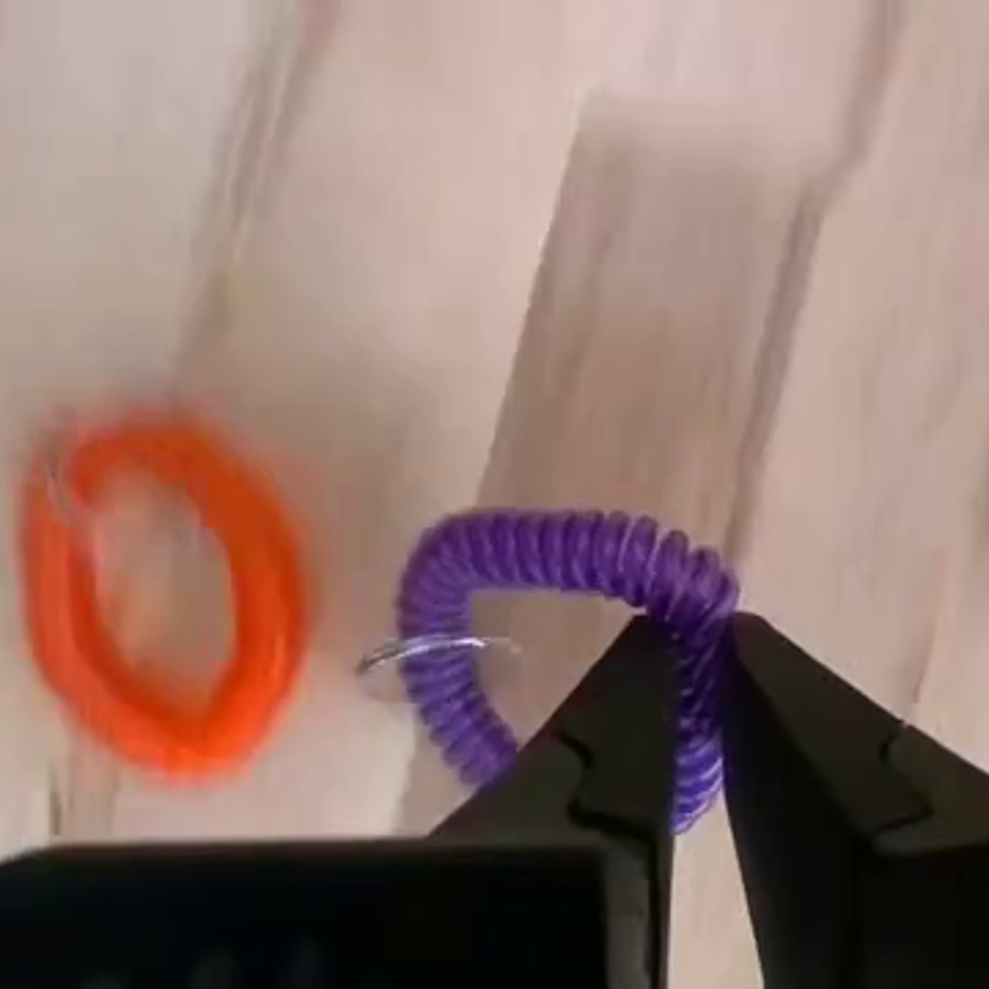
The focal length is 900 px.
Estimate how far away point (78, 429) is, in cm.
13.8
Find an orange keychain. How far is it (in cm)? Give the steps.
Position in the image: (185, 743)
Endpoints: (140, 417), (188, 777)
Size in the image = √((188 - 140)² + (777 - 417)²) = 363 px
True size ≈ 5.6 cm
Depth = focal length × true size / size in the image = 900 × 5.6 / 363 = 13.9 cm
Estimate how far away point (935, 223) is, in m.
0.139
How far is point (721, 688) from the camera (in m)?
0.095
